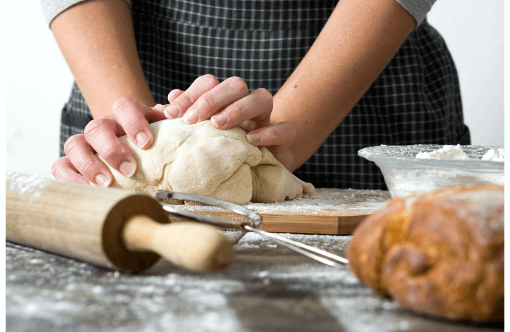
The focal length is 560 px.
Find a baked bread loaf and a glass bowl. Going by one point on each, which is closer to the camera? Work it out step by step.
Baked bread loaf: at (437, 253), depth ≈ 34.9 cm
Glass bowl: at (432, 170), depth ≈ 51.4 cm
Compare the depths: 34.9 < 51.4
Closer: baked bread loaf
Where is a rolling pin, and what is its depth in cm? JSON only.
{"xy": [106, 227], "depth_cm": 41.1}
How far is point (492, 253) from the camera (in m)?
0.340
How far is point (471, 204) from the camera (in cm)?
35.3
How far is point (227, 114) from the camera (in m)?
0.664
